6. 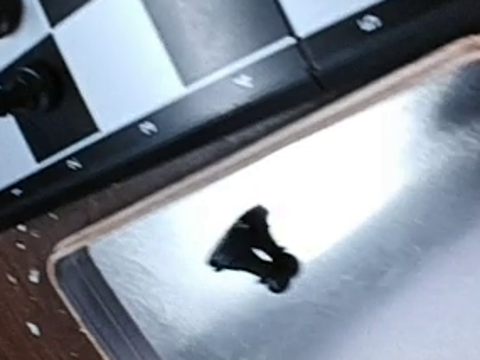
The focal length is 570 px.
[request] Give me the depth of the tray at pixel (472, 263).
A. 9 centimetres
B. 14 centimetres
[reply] B
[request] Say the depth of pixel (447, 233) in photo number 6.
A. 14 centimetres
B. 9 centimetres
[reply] A
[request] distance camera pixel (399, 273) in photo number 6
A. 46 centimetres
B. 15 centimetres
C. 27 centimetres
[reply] B
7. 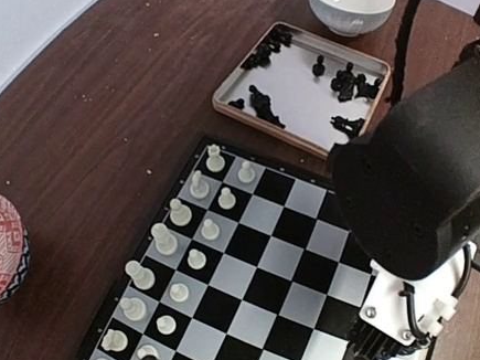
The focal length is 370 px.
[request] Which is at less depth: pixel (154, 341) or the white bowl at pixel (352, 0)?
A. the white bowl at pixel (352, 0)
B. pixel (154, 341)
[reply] B
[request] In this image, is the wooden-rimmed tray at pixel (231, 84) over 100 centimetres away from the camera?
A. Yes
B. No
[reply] B
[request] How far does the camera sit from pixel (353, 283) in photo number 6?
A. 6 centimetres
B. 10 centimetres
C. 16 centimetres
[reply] C
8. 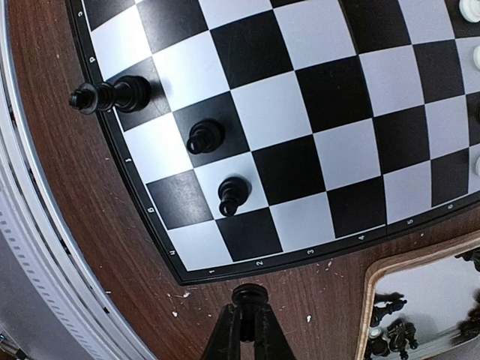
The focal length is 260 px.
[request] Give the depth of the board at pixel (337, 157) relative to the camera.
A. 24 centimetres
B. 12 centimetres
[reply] B
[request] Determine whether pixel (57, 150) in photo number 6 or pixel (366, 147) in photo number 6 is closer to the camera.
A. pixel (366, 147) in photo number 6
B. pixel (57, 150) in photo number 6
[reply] A
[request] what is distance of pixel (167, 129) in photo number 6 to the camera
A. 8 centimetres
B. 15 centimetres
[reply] B
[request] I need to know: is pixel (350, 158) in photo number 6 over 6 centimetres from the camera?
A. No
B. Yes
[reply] B
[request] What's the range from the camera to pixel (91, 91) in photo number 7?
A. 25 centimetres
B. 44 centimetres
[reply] B
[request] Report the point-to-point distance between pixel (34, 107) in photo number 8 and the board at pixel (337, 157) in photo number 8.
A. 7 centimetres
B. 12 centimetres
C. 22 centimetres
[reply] C
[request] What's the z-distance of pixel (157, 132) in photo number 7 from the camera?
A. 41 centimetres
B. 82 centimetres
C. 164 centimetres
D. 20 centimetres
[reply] A
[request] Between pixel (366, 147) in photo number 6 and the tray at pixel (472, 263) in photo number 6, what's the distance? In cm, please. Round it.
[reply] 4 centimetres
